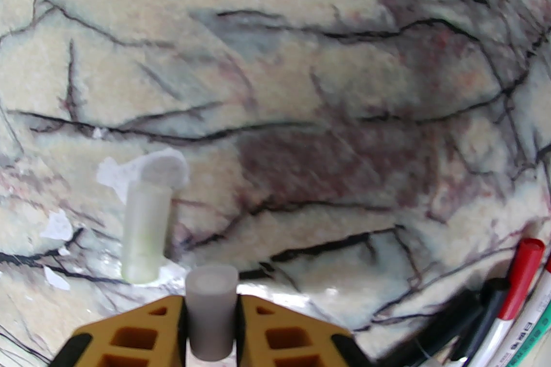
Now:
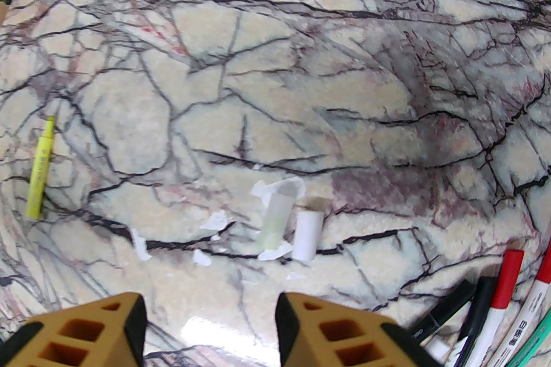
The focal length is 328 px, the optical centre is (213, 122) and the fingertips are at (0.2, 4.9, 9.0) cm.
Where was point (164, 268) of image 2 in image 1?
[20, 288]
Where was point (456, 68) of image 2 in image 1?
out of view
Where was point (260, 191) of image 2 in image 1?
[109, 177]
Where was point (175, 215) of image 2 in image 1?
[7, 217]
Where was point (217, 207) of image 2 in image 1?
[53, 205]
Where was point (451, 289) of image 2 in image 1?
[448, 302]
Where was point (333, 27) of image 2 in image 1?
out of view
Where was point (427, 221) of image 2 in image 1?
[420, 214]
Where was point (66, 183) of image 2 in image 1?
out of view
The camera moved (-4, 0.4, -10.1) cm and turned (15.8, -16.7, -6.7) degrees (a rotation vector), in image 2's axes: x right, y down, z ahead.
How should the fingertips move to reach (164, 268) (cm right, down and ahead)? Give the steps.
In image 1: (20, 288)
Lens distortion: too large to triangulate
Depth ≈ 23.3 cm
Right of the camera ≈ -3.8 cm
Down from the camera ≈ 11.3 cm
Offset = (right, down, depth) - fingertips = (-3.8, 11.3, 23.3) - (0.2, 4.9, 9.0) = (-4.0, 6.4, 14.3) cm
Would closing now pinch that exact spot? no
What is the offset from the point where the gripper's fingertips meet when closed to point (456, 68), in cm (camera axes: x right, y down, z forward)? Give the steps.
In image 1: out of view, so can't triangulate
Depth ≈ 16.9 cm
Right of the camera ≈ 16.5 cm
Down from the camera ≈ -3.7 cm
Offset = (right, down, depth) - fingertips = (16.5, -3.7, 16.9) - (0.2, 4.9, 9.0) = (16.3, -8.6, 7.9) cm
Would closing now pinch that exact spot? no
